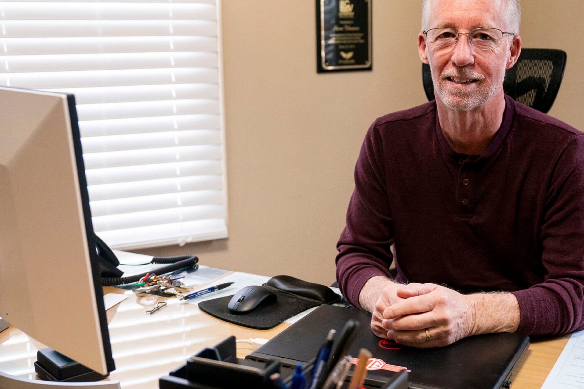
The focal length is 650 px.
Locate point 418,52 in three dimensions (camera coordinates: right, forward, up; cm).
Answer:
(47, 241, 53)

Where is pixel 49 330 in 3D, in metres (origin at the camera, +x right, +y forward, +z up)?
(-0.35, 0.95, -0.20)

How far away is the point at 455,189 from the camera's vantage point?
5.00 ft

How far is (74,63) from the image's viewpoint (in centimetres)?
220

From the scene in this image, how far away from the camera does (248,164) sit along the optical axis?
8.25ft

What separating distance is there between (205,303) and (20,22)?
126 cm

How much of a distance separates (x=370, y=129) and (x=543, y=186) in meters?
0.46

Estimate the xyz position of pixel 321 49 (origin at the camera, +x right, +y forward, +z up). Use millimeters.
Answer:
(116, 2529, 561)

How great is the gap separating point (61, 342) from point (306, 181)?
1.75m

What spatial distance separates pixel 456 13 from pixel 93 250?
101 centimetres

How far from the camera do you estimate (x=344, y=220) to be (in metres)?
2.72

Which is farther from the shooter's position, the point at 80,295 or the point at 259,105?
the point at 259,105

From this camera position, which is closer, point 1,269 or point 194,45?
point 1,269

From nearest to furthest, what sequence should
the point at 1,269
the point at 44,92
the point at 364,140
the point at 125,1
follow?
1. the point at 44,92
2. the point at 1,269
3. the point at 364,140
4. the point at 125,1

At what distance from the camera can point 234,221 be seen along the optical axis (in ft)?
8.32

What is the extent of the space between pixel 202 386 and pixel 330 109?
6.36 feet

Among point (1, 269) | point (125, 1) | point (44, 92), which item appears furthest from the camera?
point (125, 1)

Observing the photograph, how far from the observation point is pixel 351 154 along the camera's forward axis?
8.75 feet

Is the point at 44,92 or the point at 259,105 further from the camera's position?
the point at 259,105

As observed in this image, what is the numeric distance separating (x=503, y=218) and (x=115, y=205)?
1.40m

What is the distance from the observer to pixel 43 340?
97 centimetres

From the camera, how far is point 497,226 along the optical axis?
4.90 ft

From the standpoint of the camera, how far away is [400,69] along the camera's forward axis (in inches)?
106
